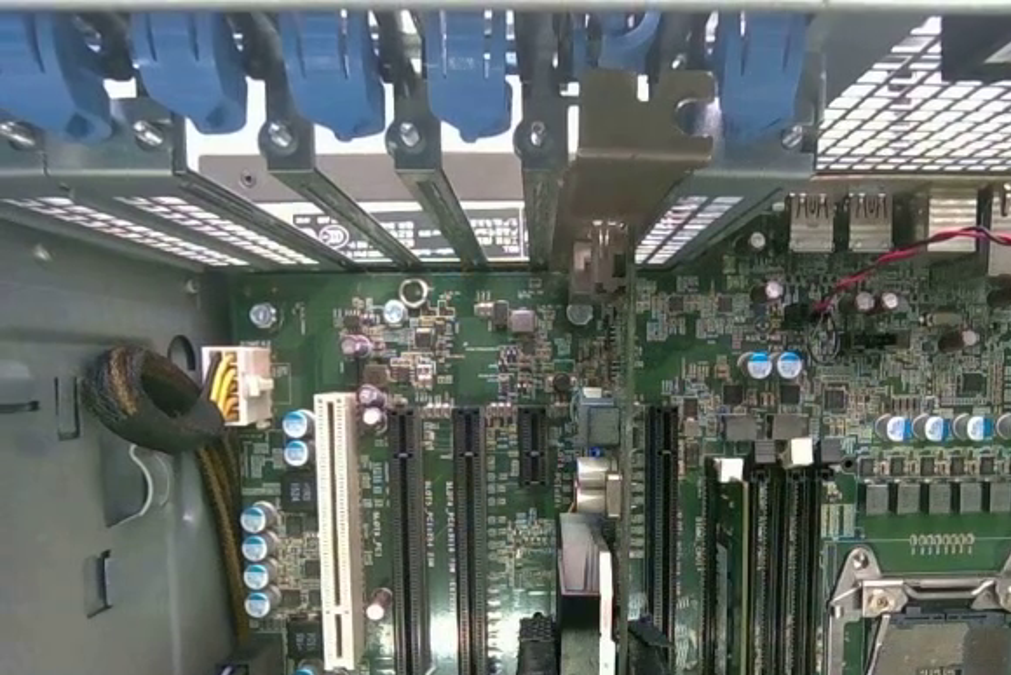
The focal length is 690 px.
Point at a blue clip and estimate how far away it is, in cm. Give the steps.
Location: (332, 70)
Edges: (290, 82), (377, 64)
Size in the image = √((377 − 290)² + (82 − 64)²) = 89 px
Actual size ≈ 1.3 cm
Depth = focal length × actual size / size in the image = 690 × 1.3 / 89 = 10.1 cm
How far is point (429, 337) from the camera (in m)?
0.22
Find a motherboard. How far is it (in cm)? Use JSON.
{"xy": [523, 349], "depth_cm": 22.0}
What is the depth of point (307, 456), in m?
0.21
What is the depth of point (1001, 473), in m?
0.23
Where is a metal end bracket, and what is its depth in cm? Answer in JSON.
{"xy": [610, 159], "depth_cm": 10.5}
